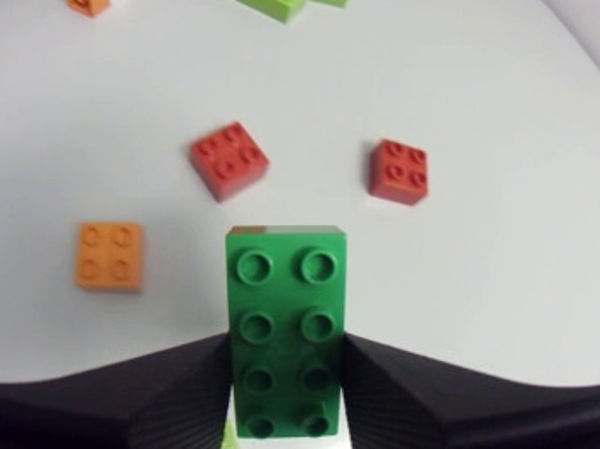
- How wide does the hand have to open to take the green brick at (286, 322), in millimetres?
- 30 mm.
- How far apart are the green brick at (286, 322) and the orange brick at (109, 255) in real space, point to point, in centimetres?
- 11.0 cm.
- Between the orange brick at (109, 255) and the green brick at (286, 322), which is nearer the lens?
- The green brick.
